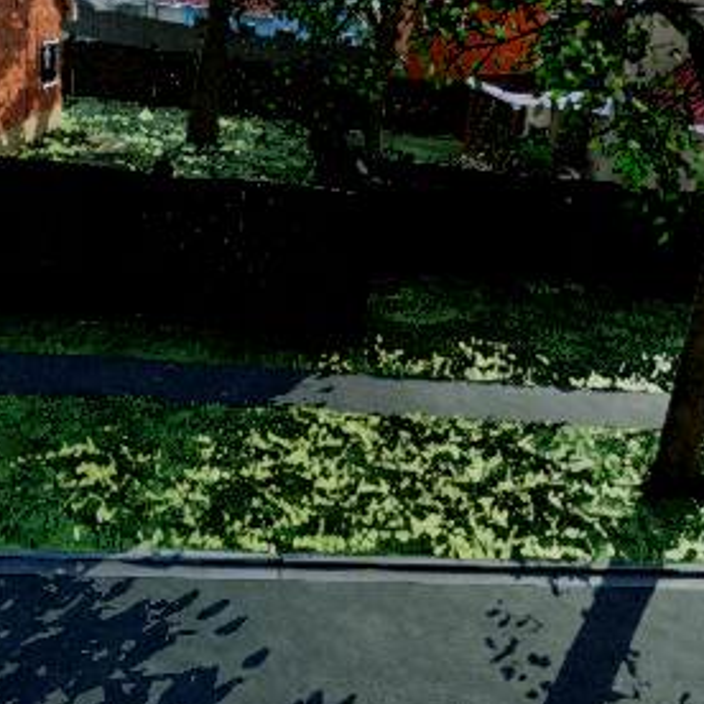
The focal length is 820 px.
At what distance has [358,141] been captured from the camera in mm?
31175

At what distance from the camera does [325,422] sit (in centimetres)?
1080

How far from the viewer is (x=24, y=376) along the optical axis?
11004mm

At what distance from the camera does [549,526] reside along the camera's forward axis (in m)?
9.31

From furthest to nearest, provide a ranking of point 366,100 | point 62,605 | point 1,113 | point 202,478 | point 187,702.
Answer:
point 366,100, point 1,113, point 202,478, point 62,605, point 187,702

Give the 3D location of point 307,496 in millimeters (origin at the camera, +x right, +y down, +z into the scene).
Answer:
(-469, 1503, 9302)

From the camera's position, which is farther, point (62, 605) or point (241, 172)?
point (241, 172)

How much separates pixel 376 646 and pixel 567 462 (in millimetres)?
4105

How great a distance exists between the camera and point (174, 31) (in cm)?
5538

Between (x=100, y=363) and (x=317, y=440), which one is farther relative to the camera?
(x=100, y=363)

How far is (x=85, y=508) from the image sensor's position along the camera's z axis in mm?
8806

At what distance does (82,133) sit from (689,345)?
21.4m

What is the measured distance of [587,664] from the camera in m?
7.59

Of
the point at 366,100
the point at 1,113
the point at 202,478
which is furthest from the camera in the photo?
the point at 366,100

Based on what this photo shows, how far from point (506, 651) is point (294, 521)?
2.49 meters

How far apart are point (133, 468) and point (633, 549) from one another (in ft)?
18.0

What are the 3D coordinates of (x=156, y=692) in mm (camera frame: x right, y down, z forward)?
(-1492, 2565, 6869)

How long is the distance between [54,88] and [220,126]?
6.24 m

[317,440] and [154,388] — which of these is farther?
[154,388]

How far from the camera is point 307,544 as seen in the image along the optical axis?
866cm

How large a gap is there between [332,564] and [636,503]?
12.7ft

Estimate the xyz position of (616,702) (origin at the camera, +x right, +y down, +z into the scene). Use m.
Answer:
(2.22, 2.86, 7.23)

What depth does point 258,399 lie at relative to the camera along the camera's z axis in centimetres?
1113
